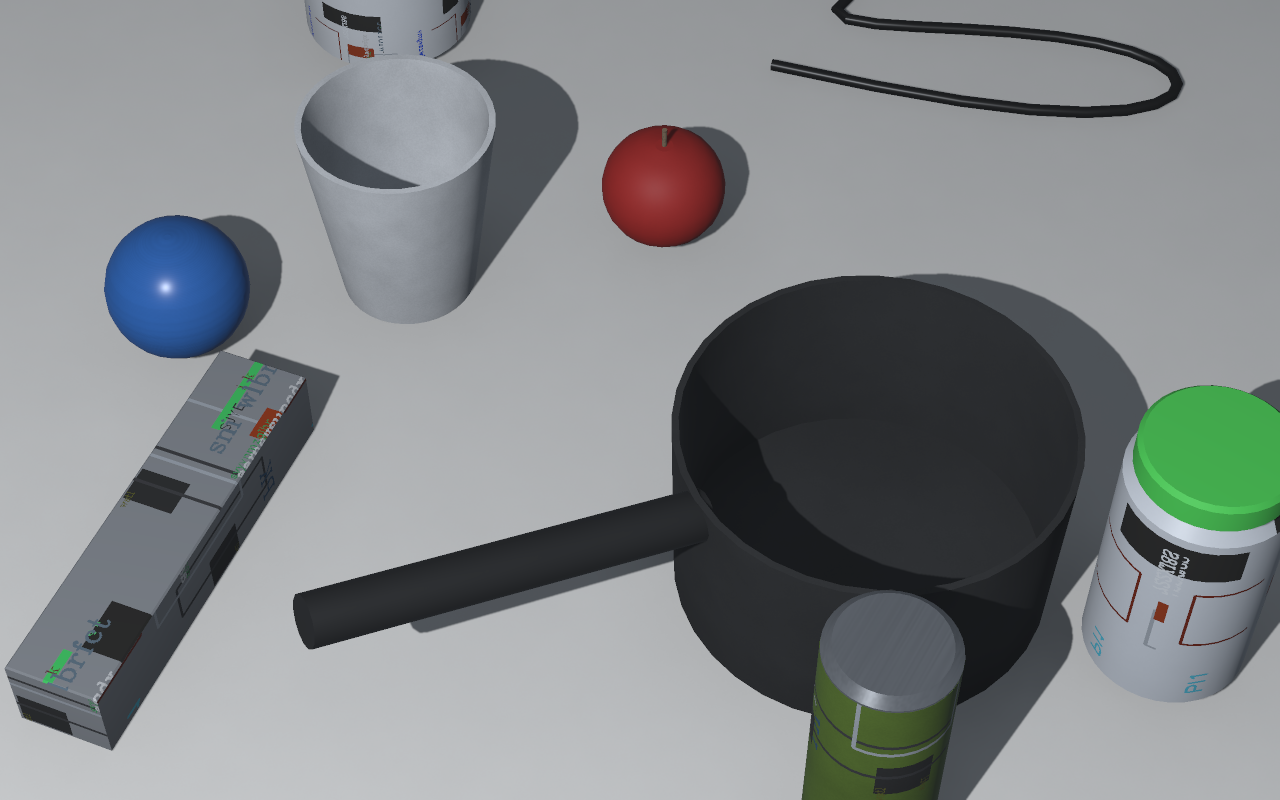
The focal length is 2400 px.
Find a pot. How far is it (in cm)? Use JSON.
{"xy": [818, 481], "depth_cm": 108.2}
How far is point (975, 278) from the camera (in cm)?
116.8
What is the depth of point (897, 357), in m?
1.072
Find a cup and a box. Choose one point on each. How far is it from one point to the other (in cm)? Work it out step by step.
Cup: at (400, 147), depth ≈ 115.0 cm
Box: at (161, 551), depth ≈ 101.1 cm
Gap in the image plane ≈ 20.4 cm
Depth gap = 115.0 - 101.1 = 13.9 cm
Distance = √(gap in the image plane² + depth gap²) = √(20.4² + 13.9²) = 24.7 cm
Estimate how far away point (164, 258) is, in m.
1.084
